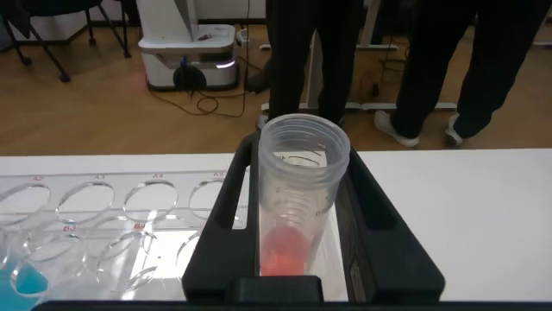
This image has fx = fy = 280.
Query: What distance separates the blue-liquid tube seen at (26, 281) from the point at (90, 85)?
Result: about 7 ft
Query: What distance separates the point at (90, 85) from the camera?
Result: about 6 ft
Query: From where the camera stands, is the point at (66, 58) or the blue-liquid tube seen at (26, 281) closer?
Result: the blue-liquid tube seen at (26, 281)
